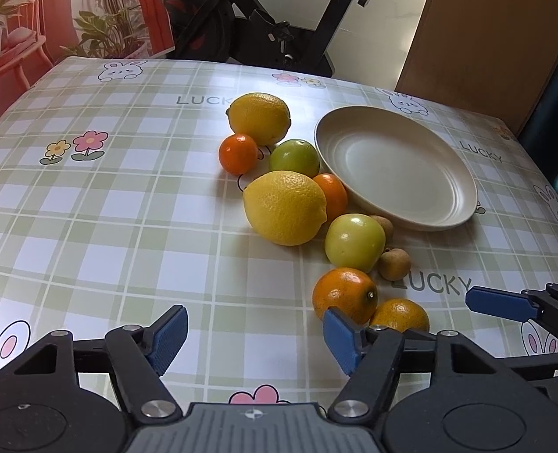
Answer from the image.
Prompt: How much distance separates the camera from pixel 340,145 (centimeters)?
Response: 34.1 centimeters

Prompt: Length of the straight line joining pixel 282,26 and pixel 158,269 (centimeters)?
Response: 82.2 centimeters

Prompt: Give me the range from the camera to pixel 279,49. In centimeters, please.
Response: 95.3 centimeters

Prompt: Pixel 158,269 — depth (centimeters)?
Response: 21.8 centimeters

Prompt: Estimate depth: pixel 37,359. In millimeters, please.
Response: 68 millimeters

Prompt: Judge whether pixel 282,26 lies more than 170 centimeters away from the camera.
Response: No

